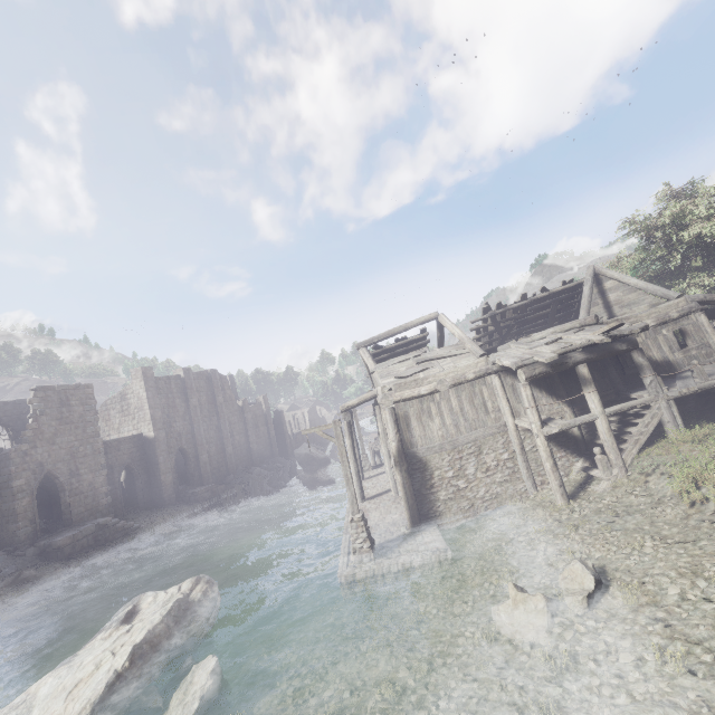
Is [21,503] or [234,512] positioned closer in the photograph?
[21,503]

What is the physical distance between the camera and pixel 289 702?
26.6ft

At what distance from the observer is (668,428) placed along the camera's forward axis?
41.9 ft

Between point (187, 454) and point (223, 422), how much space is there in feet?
20.9

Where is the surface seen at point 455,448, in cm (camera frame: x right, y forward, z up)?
(416, 1521, -387)

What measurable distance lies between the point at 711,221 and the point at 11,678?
33.8 meters

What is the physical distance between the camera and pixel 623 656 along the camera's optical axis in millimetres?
6262

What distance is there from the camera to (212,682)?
8289mm

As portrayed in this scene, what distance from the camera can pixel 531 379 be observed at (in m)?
13.4

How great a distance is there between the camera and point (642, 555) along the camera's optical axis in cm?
859

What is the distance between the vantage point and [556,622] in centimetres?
770

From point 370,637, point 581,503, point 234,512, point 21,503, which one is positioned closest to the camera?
point 370,637

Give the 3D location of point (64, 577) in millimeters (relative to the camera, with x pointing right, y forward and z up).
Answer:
(-15599, 19016, -11677)

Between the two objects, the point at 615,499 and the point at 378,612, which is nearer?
the point at 378,612

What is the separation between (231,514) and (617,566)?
27069 millimetres

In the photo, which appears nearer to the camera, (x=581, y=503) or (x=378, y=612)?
(x=378, y=612)

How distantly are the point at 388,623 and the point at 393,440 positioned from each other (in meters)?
6.55

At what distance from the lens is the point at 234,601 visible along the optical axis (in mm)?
14062

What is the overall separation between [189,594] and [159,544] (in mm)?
13728

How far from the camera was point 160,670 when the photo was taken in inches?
392

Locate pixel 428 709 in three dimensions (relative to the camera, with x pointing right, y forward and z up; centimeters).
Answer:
(134, 677, -668)

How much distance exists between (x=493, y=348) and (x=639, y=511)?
1362 centimetres

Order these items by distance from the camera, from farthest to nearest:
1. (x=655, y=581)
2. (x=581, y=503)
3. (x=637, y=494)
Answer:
(x=581, y=503) > (x=637, y=494) > (x=655, y=581)
